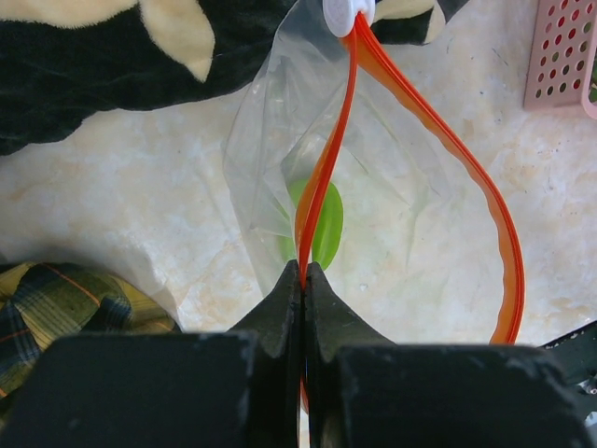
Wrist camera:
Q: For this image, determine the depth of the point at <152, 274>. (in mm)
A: 366 millimeters.
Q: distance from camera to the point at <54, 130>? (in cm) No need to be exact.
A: 28 centimeters, roughly.
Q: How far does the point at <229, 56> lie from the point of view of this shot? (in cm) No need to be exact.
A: Roughly 26 centimeters from the viewpoint.
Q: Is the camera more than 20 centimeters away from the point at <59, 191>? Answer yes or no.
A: yes
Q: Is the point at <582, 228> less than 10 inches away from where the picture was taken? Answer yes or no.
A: no
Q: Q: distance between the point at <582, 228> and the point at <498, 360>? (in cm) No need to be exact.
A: approx 48 centimeters
